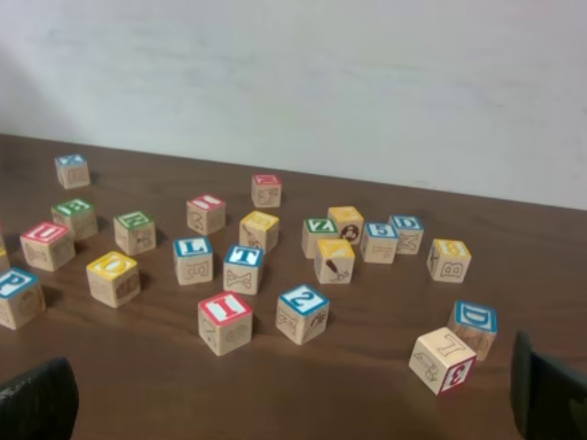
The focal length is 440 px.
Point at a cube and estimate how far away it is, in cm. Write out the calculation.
Location: (444, 356)
Opposite edges: (418, 340), (464, 380)
Size in the image = sqrt((464 - 418)**2 + (380 - 340)**2) = 61 px
Actual size ~ 4.5 cm
Distance from the camera = focal length * actual size / size in the image = 440 * 4.5 / 61 = 32.5 cm
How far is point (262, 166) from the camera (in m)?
0.63
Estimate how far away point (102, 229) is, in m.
0.45
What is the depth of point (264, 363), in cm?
31.8
